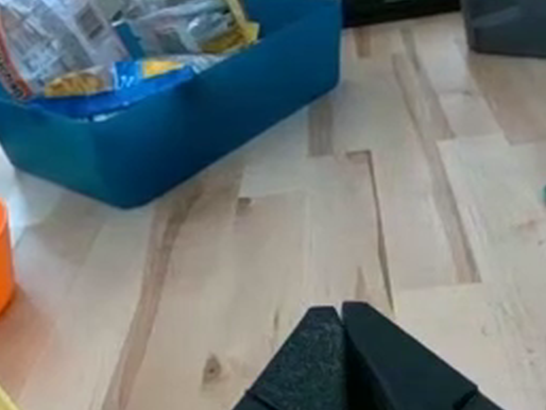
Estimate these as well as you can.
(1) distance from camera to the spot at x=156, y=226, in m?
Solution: The spot at x=156, y=226 sits about 0.430 m away.
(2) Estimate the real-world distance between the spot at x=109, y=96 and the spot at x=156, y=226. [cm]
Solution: It's about 9.9 cm.
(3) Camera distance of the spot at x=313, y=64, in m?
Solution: About 0.541 m from the camera.
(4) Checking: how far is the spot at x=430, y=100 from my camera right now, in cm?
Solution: Around 52.0 cm.
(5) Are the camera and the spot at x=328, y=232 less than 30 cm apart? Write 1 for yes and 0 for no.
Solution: 0
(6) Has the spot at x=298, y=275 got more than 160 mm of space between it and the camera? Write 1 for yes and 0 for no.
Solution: 1
